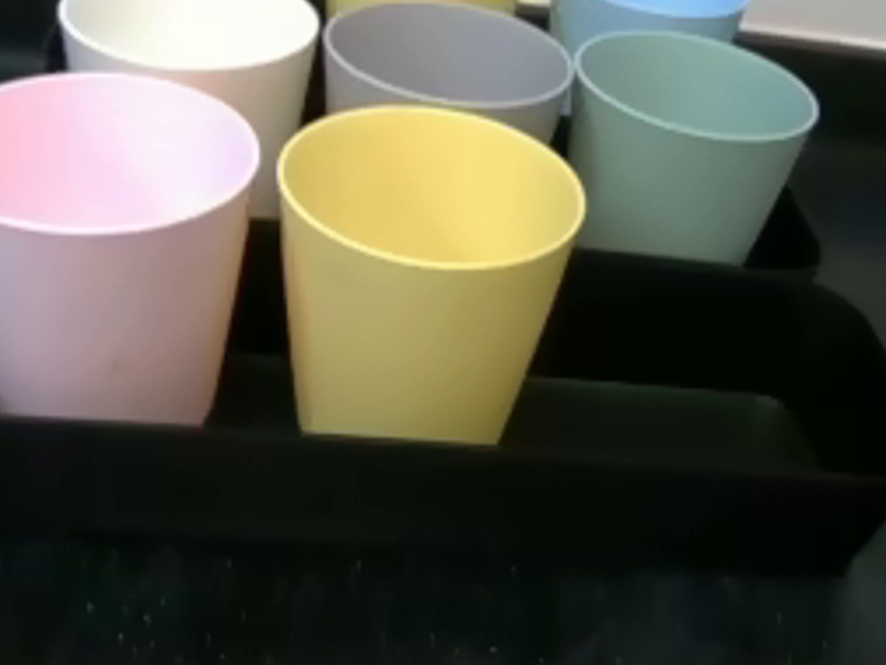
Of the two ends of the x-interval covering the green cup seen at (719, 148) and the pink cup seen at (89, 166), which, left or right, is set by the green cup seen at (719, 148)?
right
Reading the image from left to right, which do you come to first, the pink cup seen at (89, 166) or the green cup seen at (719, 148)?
the pink cup
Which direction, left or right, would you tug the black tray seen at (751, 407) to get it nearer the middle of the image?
left
